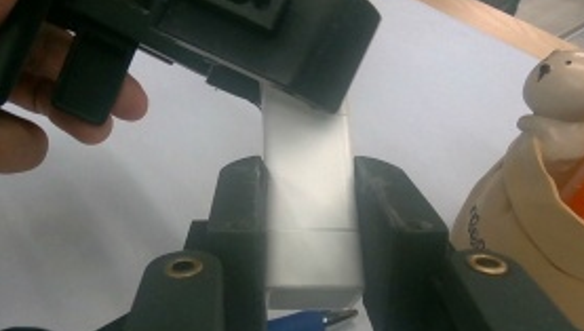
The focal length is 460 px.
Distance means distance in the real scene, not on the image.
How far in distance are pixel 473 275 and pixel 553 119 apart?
4.56 inches

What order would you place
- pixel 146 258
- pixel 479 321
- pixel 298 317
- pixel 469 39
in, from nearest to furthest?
pixel 479 321
pixel 298 317
pixel 146 258
pixel 469 39

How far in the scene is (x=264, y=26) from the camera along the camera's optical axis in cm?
8.2

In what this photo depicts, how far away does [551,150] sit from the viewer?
15.9 cm

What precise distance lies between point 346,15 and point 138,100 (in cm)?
11.1

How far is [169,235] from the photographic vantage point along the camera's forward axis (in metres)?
0.210

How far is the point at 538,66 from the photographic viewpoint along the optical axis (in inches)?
6.32

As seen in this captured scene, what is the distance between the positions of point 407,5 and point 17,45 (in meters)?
0.375

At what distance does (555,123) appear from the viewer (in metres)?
0.159

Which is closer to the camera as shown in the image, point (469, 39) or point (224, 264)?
point (224, 264)

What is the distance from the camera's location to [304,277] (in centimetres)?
7.8

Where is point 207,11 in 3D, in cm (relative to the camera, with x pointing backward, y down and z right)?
(-9.3, -3.0, -1.7)

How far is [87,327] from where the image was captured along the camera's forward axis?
17.2 cm

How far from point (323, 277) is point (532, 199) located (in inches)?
4.14

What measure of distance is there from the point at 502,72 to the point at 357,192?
12.26 inches

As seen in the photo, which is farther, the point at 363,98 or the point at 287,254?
the point at 363,98

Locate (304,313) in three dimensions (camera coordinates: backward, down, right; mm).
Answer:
(-177, 58, 5)

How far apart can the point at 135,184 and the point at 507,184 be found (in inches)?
6.68

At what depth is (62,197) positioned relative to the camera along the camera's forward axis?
0.720 feet

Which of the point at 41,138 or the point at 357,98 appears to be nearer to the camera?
the point at 41,138

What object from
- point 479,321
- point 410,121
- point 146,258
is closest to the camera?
point 479,321

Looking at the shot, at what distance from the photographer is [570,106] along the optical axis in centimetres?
15.3

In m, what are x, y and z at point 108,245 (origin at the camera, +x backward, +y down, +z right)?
(-0.202, 0.036, -0.083)
